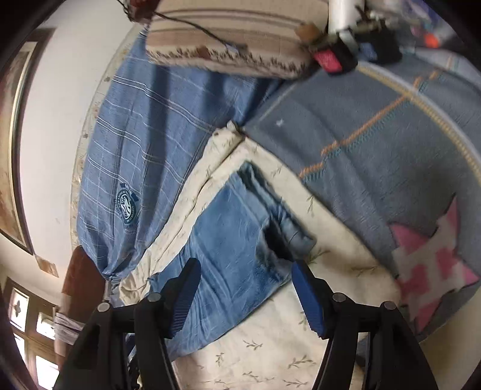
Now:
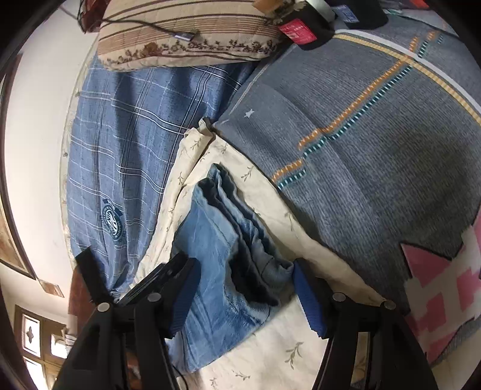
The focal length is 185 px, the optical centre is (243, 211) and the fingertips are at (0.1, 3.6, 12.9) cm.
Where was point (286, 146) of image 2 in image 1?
[310, 152]
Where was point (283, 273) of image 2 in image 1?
[308, 242]
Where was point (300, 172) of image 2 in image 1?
[320, 171]
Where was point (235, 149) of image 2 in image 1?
[266, 150]
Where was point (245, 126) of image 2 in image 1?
[276, 132]
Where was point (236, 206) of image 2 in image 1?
[268, 193]
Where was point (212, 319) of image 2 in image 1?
[233, 289]
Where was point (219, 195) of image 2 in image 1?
[252, 184]
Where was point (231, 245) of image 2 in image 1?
[263, 222]
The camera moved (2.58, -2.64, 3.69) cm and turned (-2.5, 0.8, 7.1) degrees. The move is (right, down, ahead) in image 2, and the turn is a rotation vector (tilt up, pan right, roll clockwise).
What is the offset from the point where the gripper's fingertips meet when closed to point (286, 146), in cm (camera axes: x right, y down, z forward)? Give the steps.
Match in image 1: (310, 152)
Lens distortion: too large to triangulate
Depth by eye ~ 14.2 cm
Right of the camera ~ 3.5 cm
Down from the camera ~ -5.3 cm
Offset = (right, down, depth) - fingertips = (3.5, -5.3, 14.2) - (0.1, 3.6, 12.9) = (3.4, -8.9, 1.3) cm
Would the fingertips close on that exact spot? no
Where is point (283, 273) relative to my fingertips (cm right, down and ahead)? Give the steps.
Match in image 1: (308, 242)
Lens distortion: small
With the camera's turn undone = (308, 242) rotated by (2.5, -0.8, -7.1) degrees = (308, 226)
Shift in y = 226 - 273 = -47 px
Pixels from centre = 226 - 211 = 15 px
Depth = (focal length * move down - pixels from centre * move ahead) / shift = (185 * (-2.64) - 15 * 3.69) / (-47) = (-488.4 - 55.35) / (-47) = -543.75 / (-47) = 11.6 cm
Right of the camera ~ 2.7 cm
Down from the camera ~ 4.1 cm
Offset = (right, down, depth) - fingertips = (2.7, 4.1, 11.6) - (0.1, 3.6, 12.9) = (2.6, 0.5, -1.3) cm
Would the fingertips close on that exact spot? maybe
